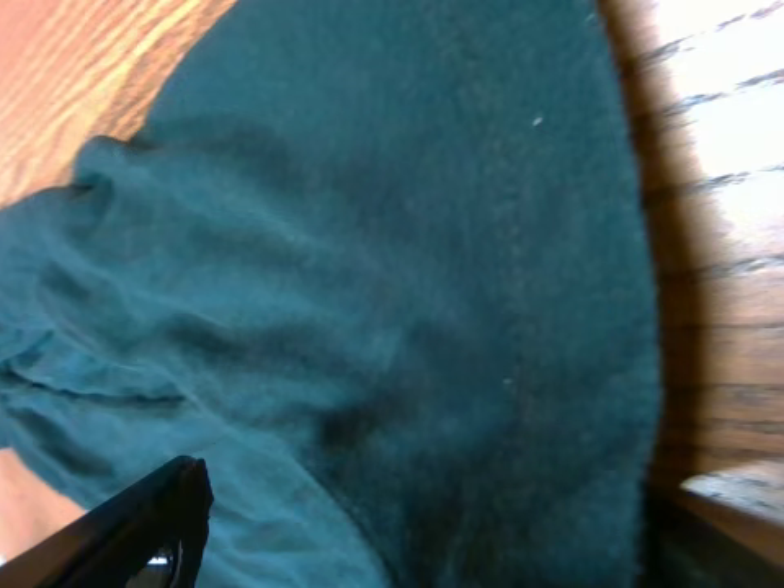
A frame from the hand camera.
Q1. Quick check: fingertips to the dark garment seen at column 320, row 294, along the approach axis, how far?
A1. 4 cm forward.

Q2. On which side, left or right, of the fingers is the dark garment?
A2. Looks like left.

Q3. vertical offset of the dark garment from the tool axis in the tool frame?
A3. Around 2 cm up, I think.

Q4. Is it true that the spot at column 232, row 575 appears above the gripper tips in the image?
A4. No.

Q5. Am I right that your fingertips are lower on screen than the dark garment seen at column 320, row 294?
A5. Yes.

